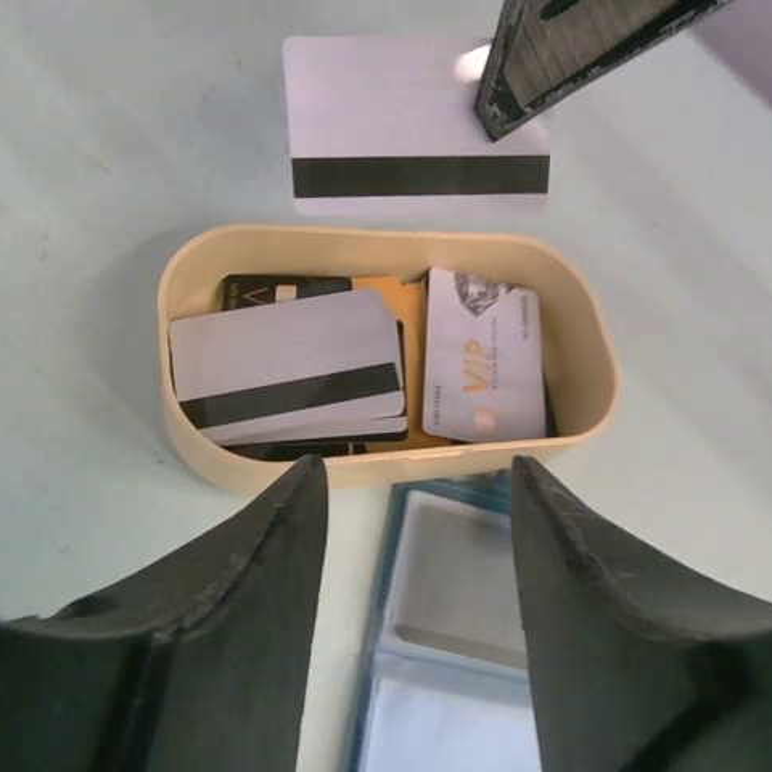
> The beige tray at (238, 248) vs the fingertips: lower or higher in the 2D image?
In the 2D image, the beige tray at (238, 248) appears higher than the fingertips.
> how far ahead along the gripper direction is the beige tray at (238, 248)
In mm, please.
I'd say 138 millimeters.
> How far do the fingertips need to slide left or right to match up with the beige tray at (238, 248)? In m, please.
Looks like 0.073 meters to the left.
